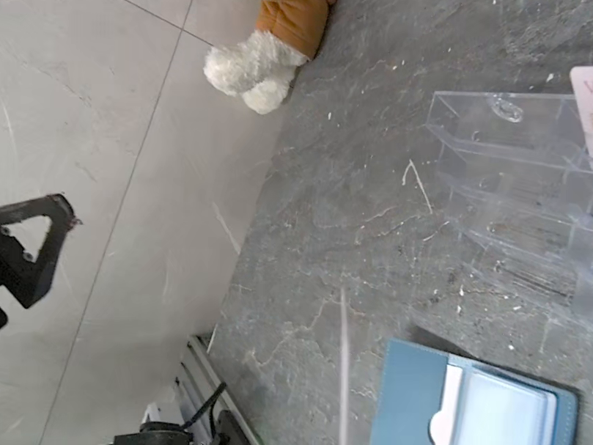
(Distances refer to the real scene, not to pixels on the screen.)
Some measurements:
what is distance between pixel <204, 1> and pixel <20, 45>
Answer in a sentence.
The real-world distance between pixel <204, 1> and pixel <20, 45> is approximately 264 millimetres.
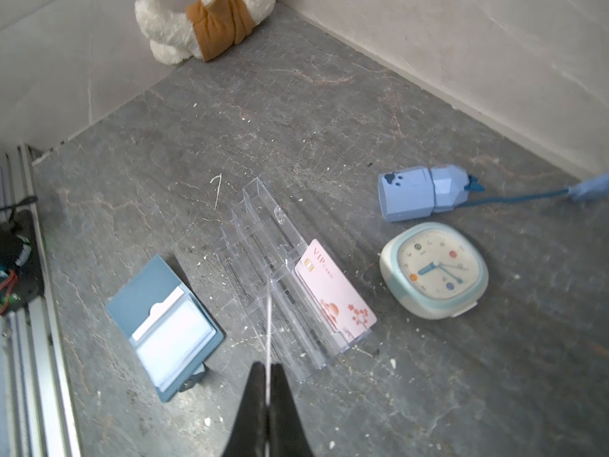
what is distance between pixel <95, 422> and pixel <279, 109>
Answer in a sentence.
The real-world distance between pixel <95, 422> and pixel <279, 109> is approximately 539 millimetres.
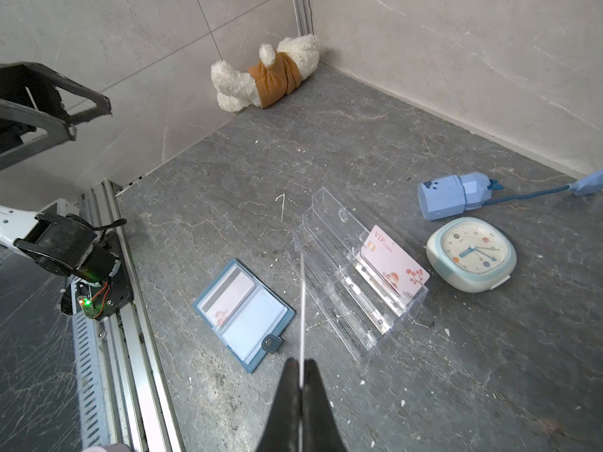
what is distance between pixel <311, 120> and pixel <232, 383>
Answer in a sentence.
The real-world distance between pixel <311, 120> and pixel <232, 383> is approximately 567 millimetres.
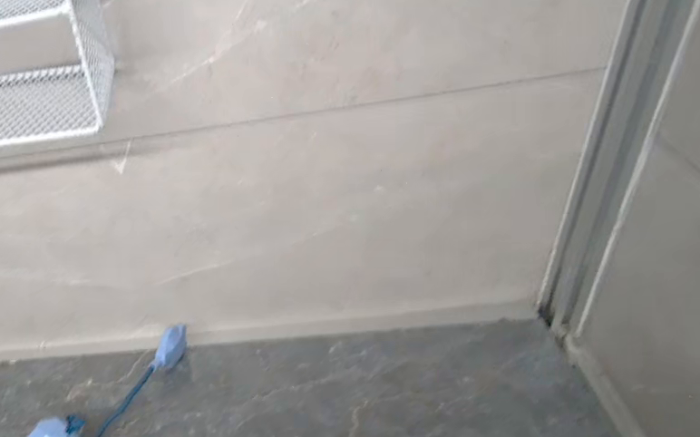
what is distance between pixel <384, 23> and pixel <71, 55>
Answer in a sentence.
The real-world distance between pixel <384, 23> and pixel <71, 55> is approximately 268 millimetres.
